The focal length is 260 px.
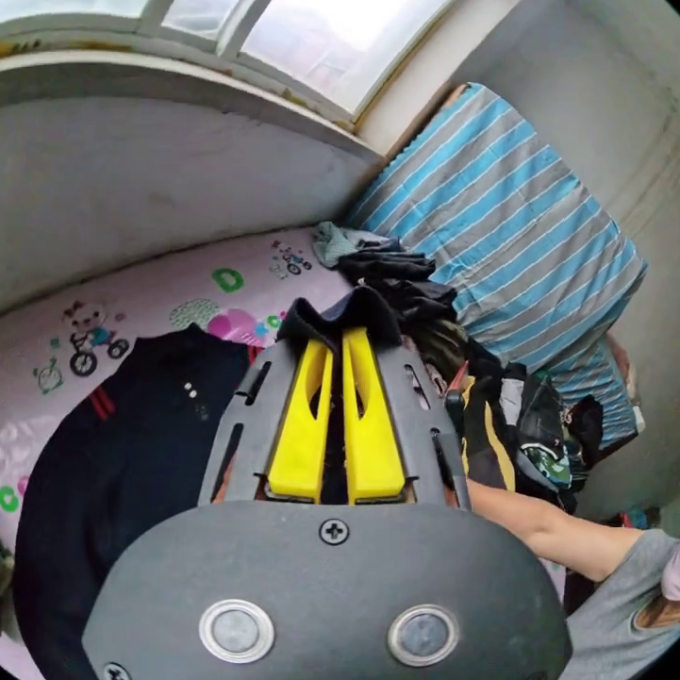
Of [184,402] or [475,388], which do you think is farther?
[475,388]

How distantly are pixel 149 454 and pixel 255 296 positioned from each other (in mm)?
616

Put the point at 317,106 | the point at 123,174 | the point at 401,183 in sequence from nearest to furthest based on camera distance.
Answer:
the point at 123,174, the point at 317,106, the point at 401,183

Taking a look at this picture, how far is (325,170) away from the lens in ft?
3.531

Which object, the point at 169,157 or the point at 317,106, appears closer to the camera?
the point at 169,157

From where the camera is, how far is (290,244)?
48.02 inches

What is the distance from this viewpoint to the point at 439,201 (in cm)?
125.6

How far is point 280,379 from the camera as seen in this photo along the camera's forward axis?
0.092 m

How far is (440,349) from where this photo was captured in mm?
1136

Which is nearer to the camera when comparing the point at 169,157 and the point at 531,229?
the point at 169,157

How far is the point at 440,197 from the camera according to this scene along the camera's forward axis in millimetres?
1246

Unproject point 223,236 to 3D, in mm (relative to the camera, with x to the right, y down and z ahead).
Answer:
(-465, -413, 945)

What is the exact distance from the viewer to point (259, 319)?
2.813 ft

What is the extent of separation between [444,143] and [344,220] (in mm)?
781

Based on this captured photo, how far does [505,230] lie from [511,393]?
864 millimetres

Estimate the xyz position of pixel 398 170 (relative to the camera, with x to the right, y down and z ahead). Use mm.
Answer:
(344, -964, 1311)

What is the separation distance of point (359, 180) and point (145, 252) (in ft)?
4.021

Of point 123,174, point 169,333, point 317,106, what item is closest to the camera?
point 123,174

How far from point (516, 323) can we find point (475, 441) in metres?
0.739

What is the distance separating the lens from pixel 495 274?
1264 millimetres

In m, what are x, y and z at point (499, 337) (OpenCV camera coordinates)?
(0.927, -0.012, 1.386)

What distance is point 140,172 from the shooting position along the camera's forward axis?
0.445 meters

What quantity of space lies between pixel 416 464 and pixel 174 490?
1.939 ft
